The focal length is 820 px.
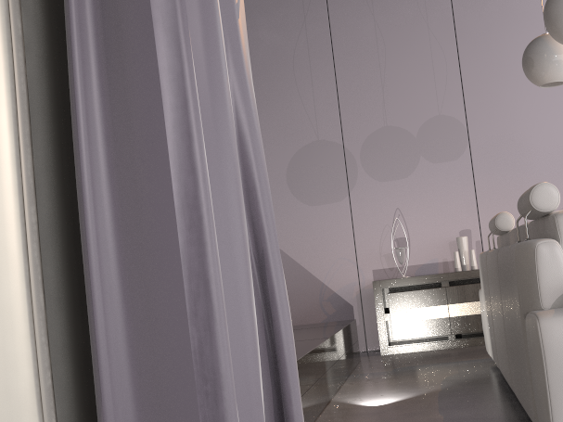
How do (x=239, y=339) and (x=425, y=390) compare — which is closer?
(x=239, y=339)

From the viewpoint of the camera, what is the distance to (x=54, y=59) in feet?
3.43

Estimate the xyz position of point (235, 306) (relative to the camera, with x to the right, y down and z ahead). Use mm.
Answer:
(-57, 119, 1024)

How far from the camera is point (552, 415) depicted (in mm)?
2225

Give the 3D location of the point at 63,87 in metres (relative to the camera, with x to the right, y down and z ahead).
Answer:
(-0.28, -0.16, 1.06)

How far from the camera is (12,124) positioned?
0.89 meters

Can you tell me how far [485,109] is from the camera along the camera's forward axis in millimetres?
6458

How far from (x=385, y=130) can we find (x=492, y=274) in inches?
122

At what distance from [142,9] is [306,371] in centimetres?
284

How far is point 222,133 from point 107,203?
0.72 feet

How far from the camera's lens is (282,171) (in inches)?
265

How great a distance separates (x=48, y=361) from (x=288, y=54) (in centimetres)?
604

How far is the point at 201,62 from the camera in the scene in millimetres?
1057

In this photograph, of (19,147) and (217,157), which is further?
(217,157)

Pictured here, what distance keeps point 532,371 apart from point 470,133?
4.26 m

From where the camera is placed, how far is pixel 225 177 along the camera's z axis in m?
1.05

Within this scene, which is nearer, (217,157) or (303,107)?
(217,157)

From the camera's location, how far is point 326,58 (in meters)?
6.72

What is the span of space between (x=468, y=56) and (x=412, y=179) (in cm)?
108

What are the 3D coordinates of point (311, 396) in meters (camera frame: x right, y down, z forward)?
(0.13, 0.81, 3.59)

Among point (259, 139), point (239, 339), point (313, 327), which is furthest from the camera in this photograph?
point (313, 327)

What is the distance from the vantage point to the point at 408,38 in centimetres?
661

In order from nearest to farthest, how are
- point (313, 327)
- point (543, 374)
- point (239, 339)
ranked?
point (239, 339) → point (543, 374) → point (313, 327)
